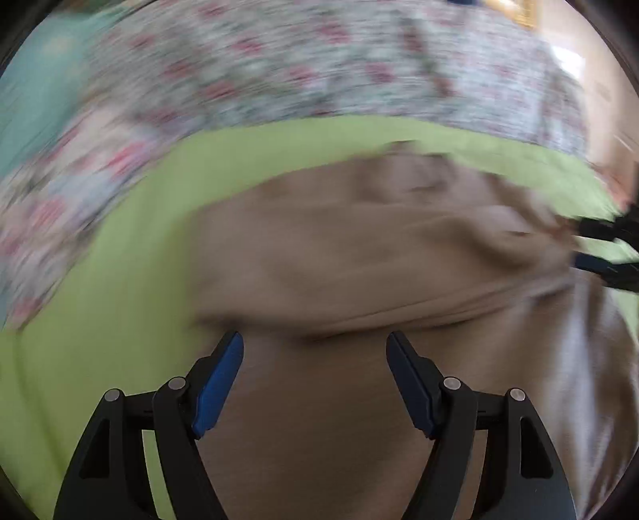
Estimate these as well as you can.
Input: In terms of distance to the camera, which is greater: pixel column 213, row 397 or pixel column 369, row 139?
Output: Pixel column 369, row 139
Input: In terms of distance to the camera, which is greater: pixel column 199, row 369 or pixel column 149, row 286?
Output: Pixel column 149, row 286
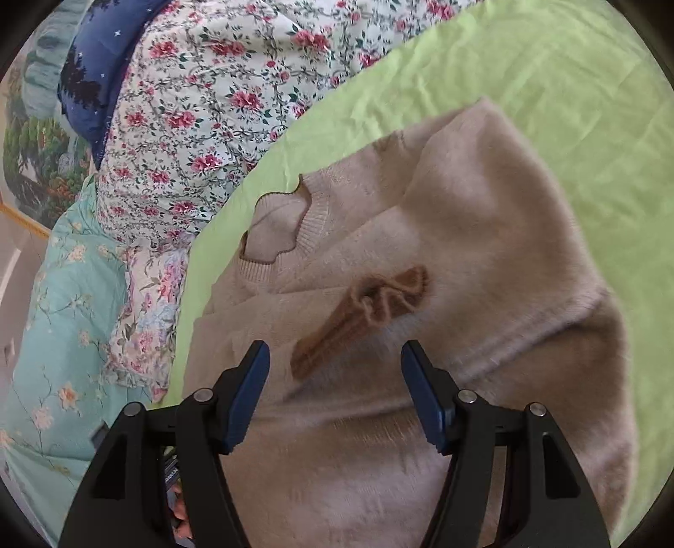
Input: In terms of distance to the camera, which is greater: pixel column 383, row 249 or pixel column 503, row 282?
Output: Pixel column 383, row 249
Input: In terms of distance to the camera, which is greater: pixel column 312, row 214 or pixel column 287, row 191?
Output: Pixel column 287, row 191
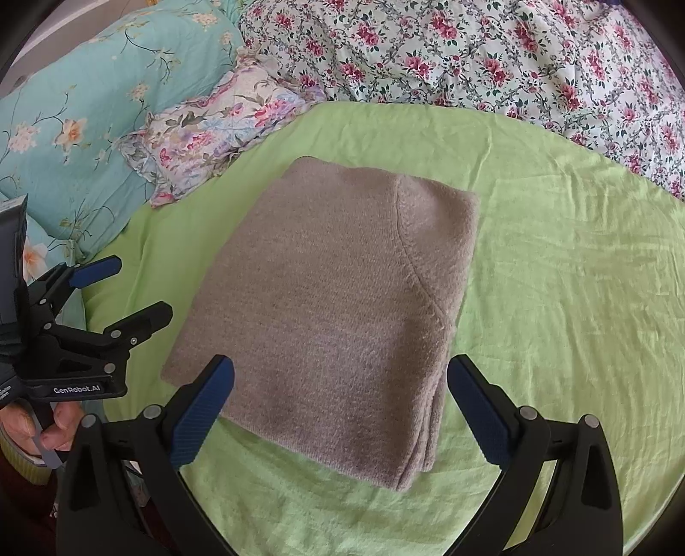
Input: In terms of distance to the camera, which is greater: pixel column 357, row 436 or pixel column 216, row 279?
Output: Pixel column 216, row 279
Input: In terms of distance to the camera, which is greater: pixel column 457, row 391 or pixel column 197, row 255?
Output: Pixel column 197, row 255
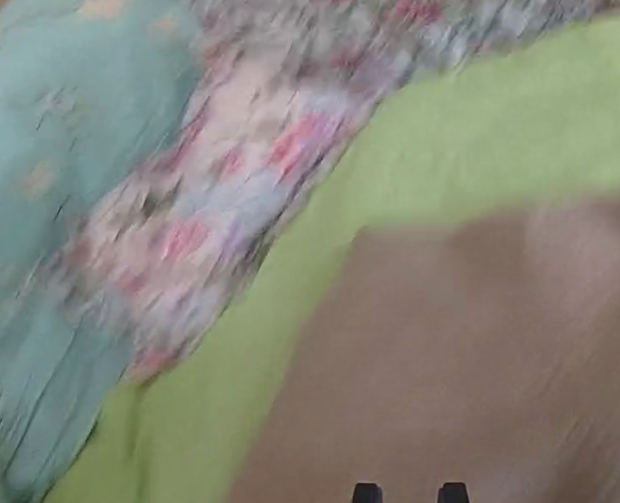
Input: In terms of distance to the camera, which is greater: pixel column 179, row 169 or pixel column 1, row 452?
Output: Pixel column 179, row 169
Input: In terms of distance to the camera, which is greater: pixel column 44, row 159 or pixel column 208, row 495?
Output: Pixel column 44, row 159
